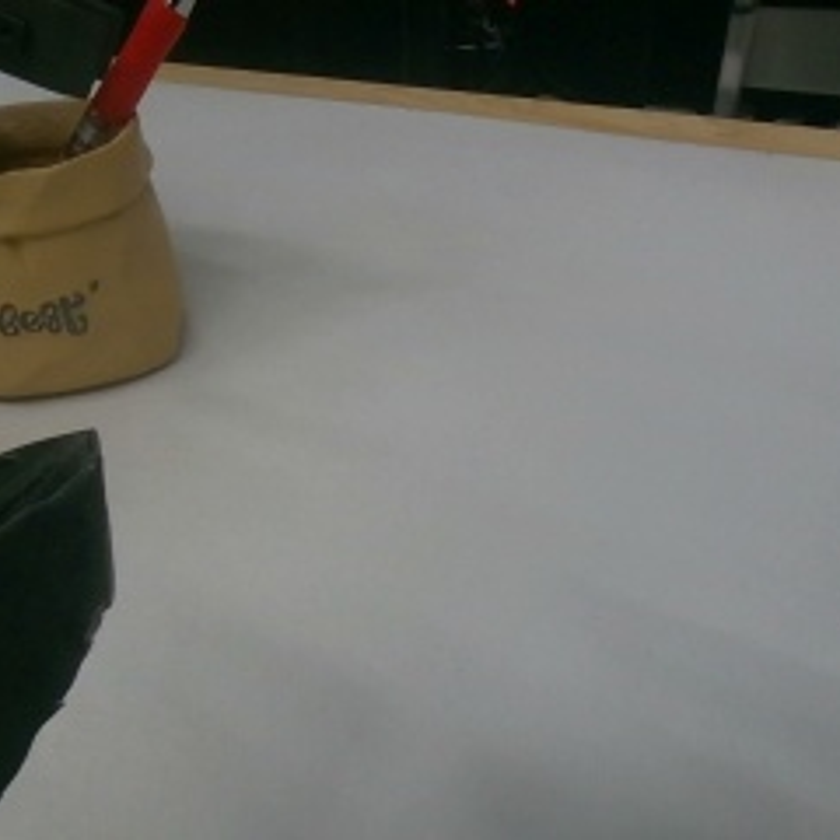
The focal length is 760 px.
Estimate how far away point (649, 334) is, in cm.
25.8
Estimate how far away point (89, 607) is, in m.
0.079
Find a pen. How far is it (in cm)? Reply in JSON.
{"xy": [148, 36], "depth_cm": 21.9}
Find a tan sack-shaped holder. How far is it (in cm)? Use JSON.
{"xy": [40, 236], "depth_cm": 22.0}
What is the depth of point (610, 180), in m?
0.357
